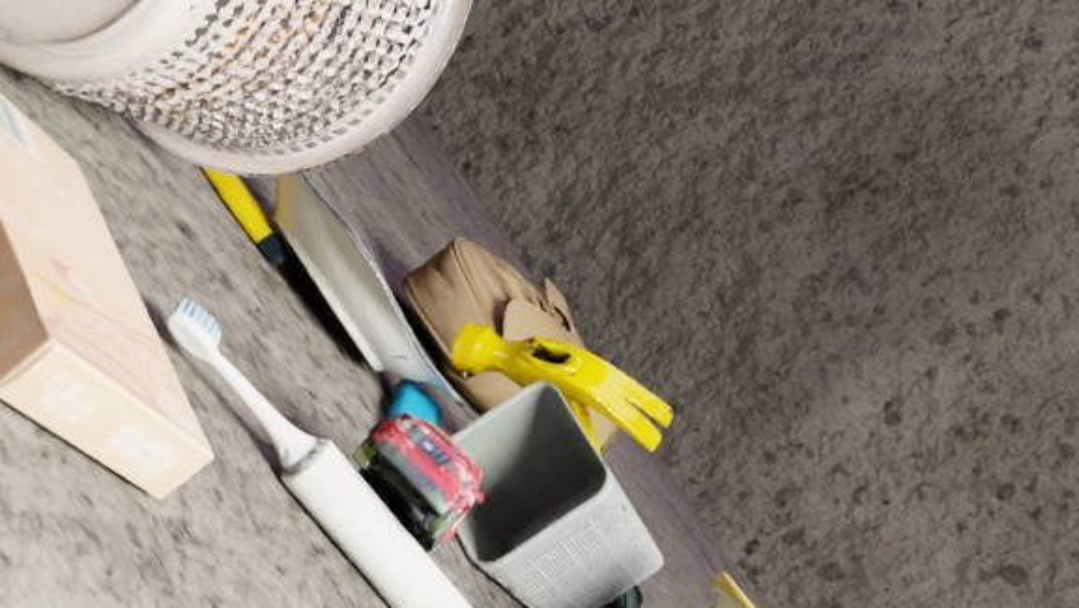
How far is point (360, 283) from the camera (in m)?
0.984
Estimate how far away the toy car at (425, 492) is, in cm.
74.1
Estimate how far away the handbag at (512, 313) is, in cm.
133.8
